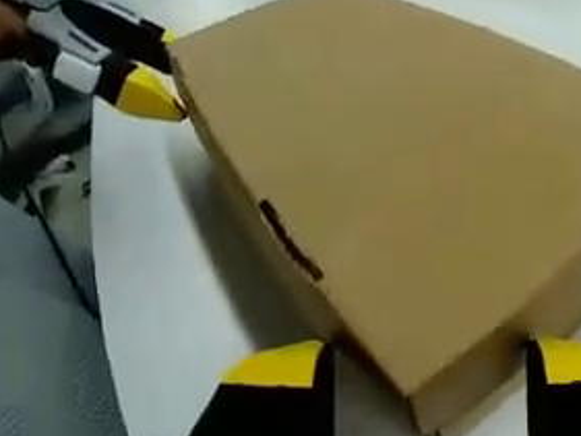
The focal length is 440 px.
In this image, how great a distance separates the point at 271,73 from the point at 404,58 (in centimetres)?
7.1

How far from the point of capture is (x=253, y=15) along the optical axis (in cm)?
30.2

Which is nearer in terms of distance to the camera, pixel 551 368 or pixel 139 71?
pixel 551 368

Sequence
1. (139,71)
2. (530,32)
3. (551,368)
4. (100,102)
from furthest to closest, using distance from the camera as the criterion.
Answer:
(100,102) → (530,32) → (139,71) → (551,368)

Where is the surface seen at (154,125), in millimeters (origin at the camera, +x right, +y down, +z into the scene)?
(-147, -90, 437)

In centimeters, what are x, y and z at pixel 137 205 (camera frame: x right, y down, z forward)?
(-12.8, -0.6, 34.7)

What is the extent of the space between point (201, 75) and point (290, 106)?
3.37 inches

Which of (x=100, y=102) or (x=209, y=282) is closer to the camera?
(x=209, y=282)

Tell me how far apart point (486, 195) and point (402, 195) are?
0.087 feet

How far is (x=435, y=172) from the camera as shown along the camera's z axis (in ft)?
0.445

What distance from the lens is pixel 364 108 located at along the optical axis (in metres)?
0.173

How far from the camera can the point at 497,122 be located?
14.3 cm

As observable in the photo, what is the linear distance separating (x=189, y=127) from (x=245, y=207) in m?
0.247

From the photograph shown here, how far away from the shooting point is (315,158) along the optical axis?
0.160 m

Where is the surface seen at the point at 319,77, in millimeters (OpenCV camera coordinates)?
(12, -68, 204)

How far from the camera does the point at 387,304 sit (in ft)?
0.358

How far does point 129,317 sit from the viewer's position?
0.269 meters

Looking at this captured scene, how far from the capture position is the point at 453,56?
0.185 meters

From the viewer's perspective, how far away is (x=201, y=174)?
1.138 feet

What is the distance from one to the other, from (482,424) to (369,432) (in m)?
0.050

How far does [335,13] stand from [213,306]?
19.8cm

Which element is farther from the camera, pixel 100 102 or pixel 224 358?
pixel 100 102

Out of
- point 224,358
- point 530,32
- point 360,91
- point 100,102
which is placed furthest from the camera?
point 100,102
